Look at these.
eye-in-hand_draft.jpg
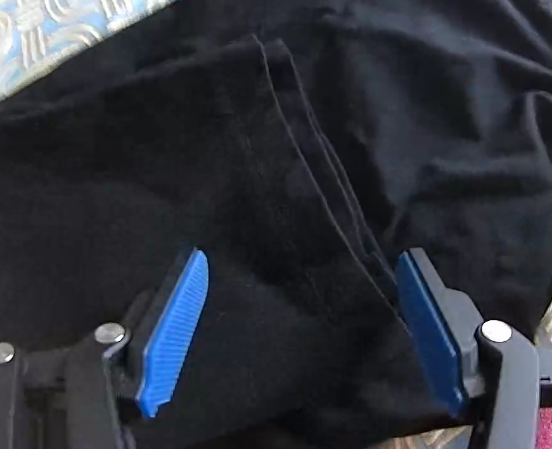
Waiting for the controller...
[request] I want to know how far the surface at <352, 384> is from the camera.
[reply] The camera is 0.138 m from the surface at <352, 384>.
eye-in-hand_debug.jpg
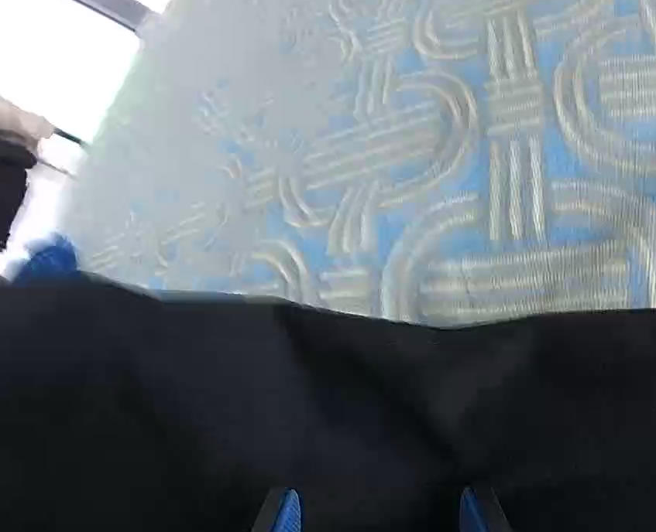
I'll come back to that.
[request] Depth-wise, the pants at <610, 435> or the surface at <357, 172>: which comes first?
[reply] Going with the pants at <610, 435>.
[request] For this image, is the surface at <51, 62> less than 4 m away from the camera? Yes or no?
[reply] Yes.
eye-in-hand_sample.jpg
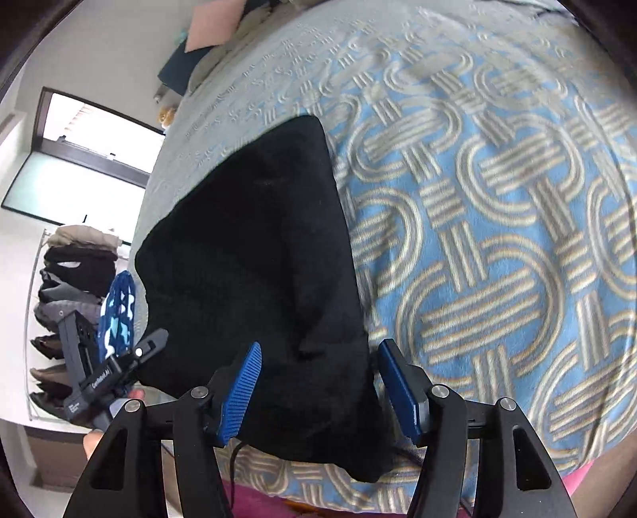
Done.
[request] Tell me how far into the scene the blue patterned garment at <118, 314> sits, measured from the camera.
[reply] Close to 0.507 m.
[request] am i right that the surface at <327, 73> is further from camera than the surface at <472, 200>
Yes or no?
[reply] Yes.
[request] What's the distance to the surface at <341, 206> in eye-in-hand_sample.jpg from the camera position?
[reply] Somewhere near 0.168 m.
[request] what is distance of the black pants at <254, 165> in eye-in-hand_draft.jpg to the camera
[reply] Its depth is about 0.155 m.
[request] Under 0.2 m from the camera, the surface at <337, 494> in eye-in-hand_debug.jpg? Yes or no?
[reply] Yes.
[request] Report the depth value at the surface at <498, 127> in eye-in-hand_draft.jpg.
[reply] Looks like 0.164 m.
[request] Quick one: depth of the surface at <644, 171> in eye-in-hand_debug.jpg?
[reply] 0.130 m, roughly.
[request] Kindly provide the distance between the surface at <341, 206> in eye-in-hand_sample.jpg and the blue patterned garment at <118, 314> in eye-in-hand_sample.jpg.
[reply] It's about 0.683 m.
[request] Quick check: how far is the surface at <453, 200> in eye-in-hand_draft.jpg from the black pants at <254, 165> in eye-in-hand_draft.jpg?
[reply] My estimate is 0.086 m.
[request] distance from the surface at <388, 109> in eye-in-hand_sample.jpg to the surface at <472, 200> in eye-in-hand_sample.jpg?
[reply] My estimate is 0.116 m.
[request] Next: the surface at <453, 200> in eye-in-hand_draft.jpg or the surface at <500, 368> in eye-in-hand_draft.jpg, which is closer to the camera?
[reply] The closer one is the surface at <500, 368> in eye-in-hand_draft.jpg.
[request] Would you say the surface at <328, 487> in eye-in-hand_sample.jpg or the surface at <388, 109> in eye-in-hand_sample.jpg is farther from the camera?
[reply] It's the surface at <388, 109> in eye-in-hand_sample.jpg.
